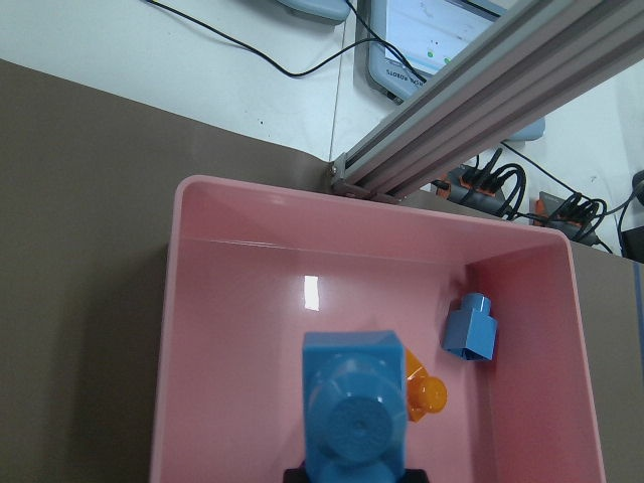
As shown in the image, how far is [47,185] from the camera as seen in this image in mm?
332

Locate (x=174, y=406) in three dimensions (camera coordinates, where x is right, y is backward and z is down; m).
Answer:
(-0.104, -0.328, 0.114)

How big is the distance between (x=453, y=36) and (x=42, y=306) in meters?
0.625

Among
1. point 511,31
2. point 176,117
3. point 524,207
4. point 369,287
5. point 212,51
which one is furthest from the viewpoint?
point 524,207

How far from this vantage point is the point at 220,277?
0.366 meters

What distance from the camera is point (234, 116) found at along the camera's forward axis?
53.1cm

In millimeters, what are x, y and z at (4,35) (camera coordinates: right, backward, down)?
(-307, -448, -201)

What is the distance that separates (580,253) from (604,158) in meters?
0.349

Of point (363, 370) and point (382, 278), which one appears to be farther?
point (382, 278)

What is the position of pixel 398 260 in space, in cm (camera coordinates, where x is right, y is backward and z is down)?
(7.2, -44.3, 1.5)

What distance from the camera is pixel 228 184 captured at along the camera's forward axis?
28.1cm

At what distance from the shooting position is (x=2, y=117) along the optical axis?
0.330 metres

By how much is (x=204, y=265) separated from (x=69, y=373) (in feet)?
0.380

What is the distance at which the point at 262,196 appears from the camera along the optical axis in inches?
11.70

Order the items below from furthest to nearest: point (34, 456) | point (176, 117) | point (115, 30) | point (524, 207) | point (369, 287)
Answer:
point (524, 207) > point (115, 30) > point (369, 287) > point (176, 117) > point (34, 456)

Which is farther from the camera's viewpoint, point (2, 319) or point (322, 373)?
point (2, 319)

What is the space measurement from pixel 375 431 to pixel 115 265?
25.9cm

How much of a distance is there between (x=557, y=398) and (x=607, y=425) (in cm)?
17.9

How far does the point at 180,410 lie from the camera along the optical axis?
330mm

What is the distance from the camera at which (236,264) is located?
1.225ft

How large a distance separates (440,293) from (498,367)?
8.8 cm

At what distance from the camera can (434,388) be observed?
0.358 metres

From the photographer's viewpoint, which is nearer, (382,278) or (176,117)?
(176,117)
